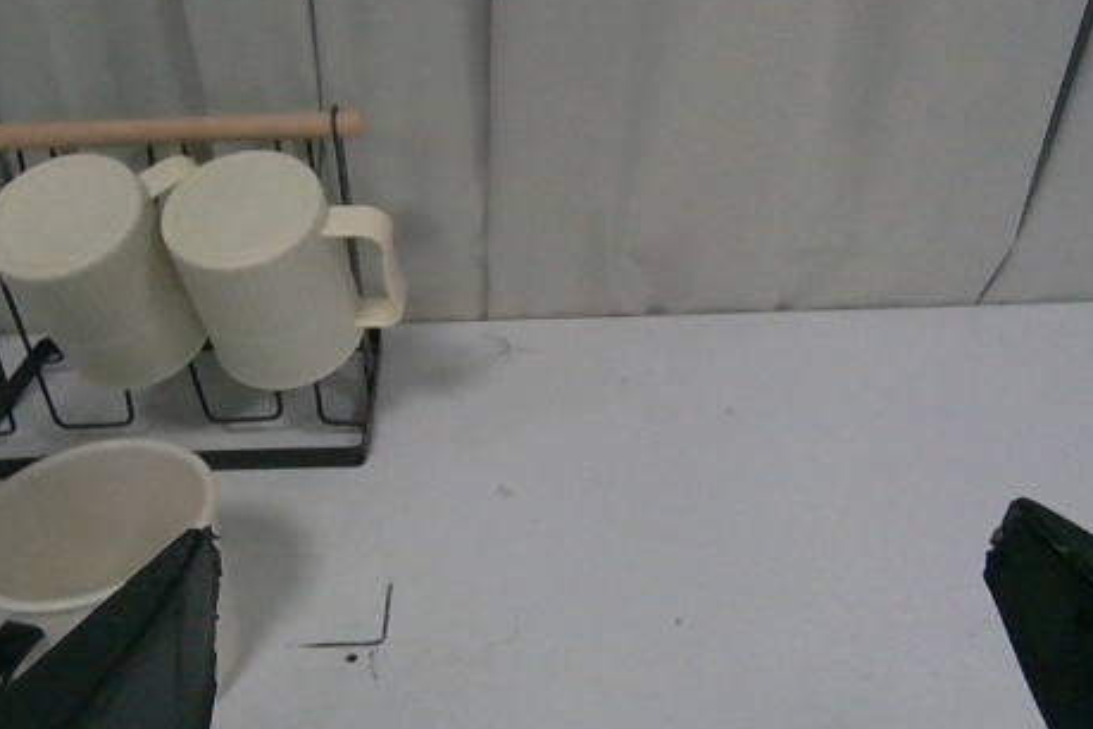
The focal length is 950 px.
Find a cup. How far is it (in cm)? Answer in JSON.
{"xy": [67, 232], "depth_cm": 41.4}
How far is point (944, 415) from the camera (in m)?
0.533
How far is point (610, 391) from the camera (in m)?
0.562
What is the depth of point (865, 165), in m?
0.559
